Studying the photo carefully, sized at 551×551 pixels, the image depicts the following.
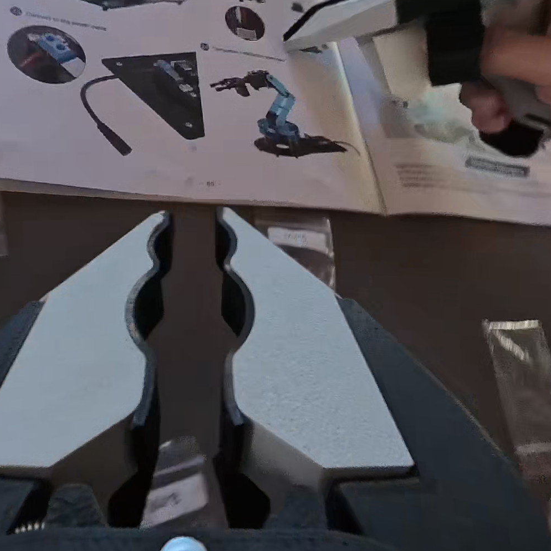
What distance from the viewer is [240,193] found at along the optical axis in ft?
0.710

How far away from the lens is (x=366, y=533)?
0.200ft

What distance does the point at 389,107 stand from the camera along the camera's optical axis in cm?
29.3

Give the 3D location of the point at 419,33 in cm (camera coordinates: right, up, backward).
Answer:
(7.1, 12.6, -24.1)

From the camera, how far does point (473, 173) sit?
1.012ft

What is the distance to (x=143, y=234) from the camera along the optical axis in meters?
0.114

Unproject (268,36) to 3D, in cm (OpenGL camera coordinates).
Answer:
(-0.7, 14.3, -26.1)

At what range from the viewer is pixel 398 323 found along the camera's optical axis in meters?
0.236

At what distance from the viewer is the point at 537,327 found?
0.282 meters

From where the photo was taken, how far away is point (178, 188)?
0.661 ft

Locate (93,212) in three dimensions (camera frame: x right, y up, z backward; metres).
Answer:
(-0.078, 0.028, -0.178)

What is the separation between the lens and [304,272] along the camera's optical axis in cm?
10.7
